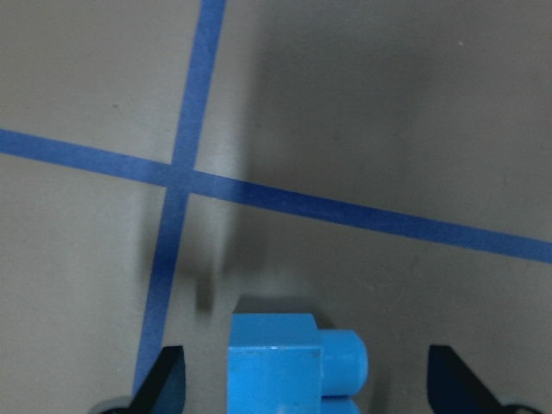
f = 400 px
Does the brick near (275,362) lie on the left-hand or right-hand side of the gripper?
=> left
